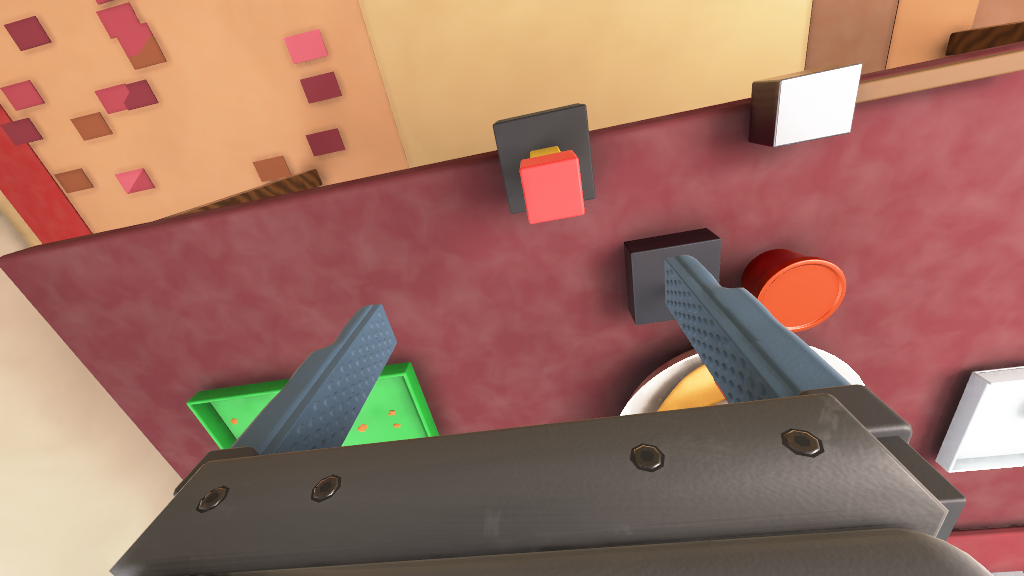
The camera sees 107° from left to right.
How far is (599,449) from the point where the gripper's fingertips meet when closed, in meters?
0.097

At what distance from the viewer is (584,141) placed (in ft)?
1.208

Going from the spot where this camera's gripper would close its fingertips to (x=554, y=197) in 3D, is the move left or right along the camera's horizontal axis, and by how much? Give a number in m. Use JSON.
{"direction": "right", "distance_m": 0.026}

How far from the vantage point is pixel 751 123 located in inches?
15.89

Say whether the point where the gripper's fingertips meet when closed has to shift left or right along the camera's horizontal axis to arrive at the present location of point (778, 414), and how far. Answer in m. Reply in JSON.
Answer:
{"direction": "right", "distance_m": 0.036}

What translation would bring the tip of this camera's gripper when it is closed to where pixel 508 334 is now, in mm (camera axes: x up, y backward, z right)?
(-60, -391, -9)

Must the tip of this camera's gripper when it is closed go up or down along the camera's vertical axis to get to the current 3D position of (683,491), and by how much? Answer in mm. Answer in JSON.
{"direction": "down", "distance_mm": 20}

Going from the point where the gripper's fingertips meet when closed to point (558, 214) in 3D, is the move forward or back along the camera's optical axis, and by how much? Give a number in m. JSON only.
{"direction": "forward", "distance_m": 0.117}

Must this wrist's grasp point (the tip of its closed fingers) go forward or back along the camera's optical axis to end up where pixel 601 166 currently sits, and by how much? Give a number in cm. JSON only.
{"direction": "forward", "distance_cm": 28.3}

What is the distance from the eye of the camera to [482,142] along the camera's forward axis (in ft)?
3.636

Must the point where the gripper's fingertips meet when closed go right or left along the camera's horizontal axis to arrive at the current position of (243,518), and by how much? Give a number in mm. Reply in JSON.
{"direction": "left", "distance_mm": 45}

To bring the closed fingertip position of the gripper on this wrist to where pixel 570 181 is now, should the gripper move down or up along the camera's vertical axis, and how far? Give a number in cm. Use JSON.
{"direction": "up", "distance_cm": 7.8}

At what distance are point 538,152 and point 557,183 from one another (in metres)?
0.108

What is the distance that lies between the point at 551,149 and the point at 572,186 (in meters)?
0.111

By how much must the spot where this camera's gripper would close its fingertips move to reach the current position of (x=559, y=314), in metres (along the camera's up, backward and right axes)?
(-0.030, -0.373, 0.062)

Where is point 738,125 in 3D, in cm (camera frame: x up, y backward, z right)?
(17.5, -41.0, 24.4)

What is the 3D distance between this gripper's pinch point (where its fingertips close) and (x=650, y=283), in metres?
0.343

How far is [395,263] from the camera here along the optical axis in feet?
1.644

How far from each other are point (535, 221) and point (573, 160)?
0.158 ft

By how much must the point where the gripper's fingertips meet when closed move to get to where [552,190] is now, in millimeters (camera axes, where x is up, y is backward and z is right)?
(73, -110, 24)
